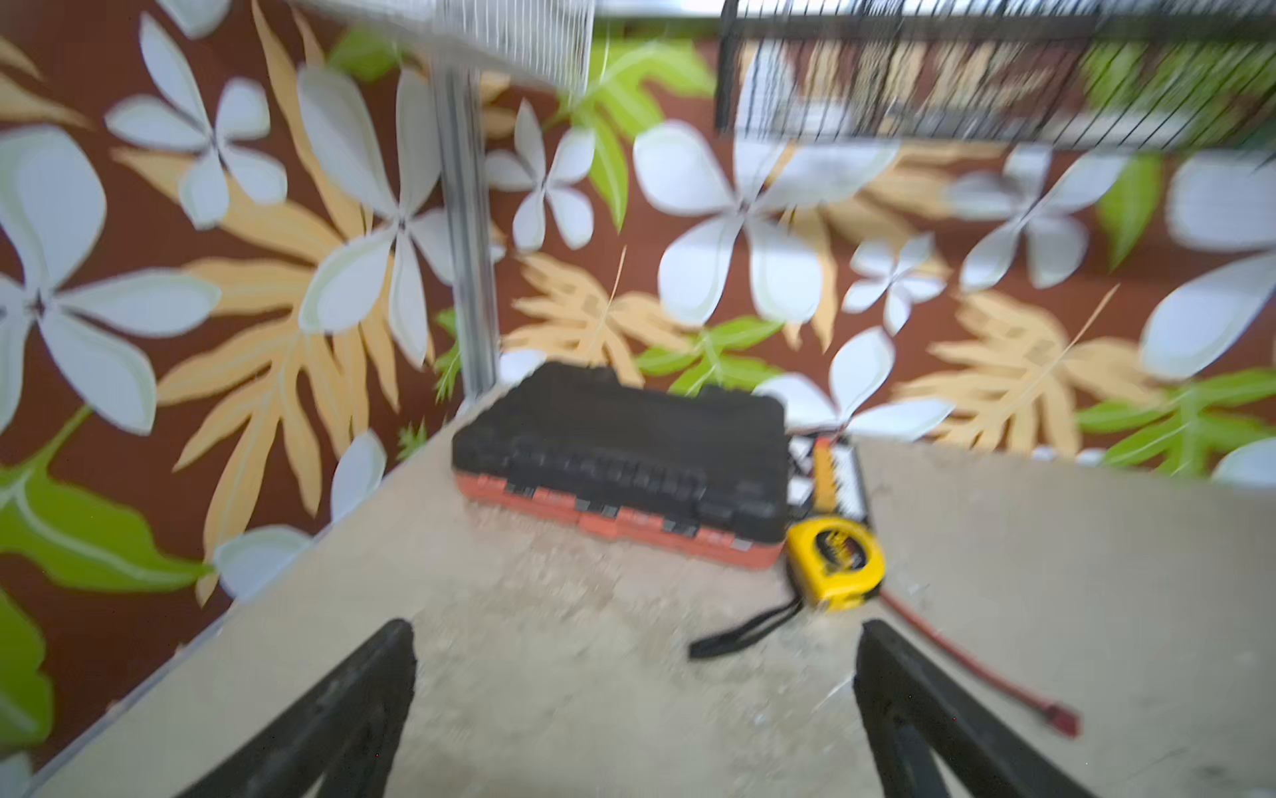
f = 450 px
**Question:** Moving sideways, through which edge could the yellow tape measure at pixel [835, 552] leave the frame after the shorter trip: left or right?
**Answer:** right

**Question:** A hand reaching in from which edge of the photo is more likely to knock the yellow tape measure, right or left?
**Answer:** right

